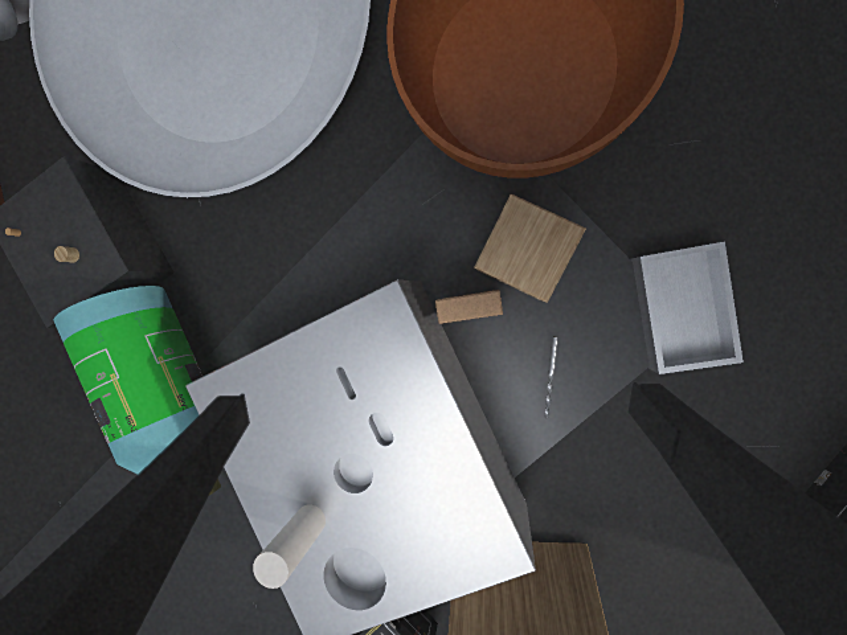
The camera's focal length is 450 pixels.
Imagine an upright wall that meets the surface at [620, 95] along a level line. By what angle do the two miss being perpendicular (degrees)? 61 degrees
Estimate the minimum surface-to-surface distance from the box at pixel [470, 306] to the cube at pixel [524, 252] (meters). 0.005 meters
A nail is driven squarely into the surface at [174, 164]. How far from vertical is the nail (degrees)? 28 degrees
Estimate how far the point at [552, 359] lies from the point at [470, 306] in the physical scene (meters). 0.077 meters
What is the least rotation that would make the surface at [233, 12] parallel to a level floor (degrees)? 0 degrees
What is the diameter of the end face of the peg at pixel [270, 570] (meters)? 0.016 meters
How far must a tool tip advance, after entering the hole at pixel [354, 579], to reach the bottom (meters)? 0.014 meters
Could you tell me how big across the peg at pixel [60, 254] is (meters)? 0.010 meters
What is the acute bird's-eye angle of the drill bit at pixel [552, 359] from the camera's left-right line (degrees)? 85 degrees
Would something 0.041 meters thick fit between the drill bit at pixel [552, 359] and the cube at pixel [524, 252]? no
